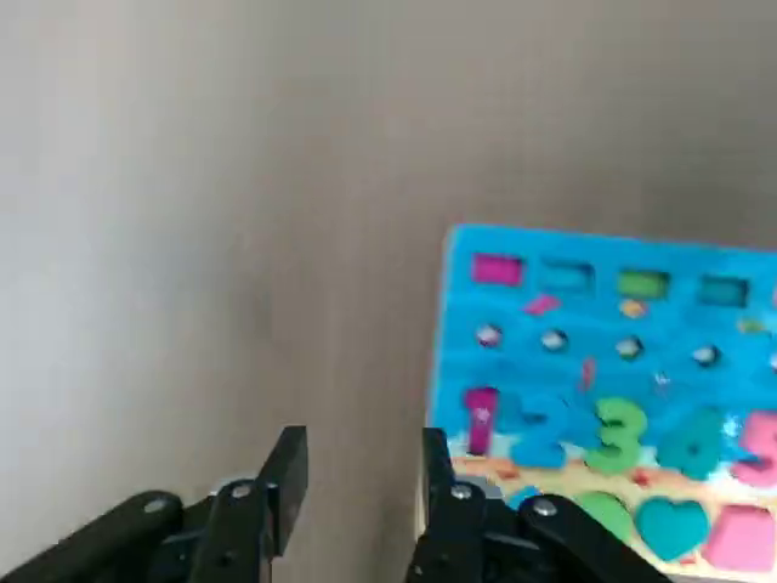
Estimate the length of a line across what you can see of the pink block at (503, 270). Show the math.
Actual span ≈ 2.3 cm
Endpoints: (474, 267), (522, 272)
Span in the image = √((522 − 474)² + (272 − 267)²) = 48 px
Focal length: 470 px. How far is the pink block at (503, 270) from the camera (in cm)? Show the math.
Depth = focal length × actual span / span in the image = 470 × 2.3 / 48 = 22.5 cm
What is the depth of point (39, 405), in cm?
25.6
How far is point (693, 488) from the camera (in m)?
0.25
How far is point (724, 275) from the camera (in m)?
0.23
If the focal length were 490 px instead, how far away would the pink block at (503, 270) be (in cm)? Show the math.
Depth = focal length × actual span / span in the image = 490 × 2.3 / 48 = 23.5 cm
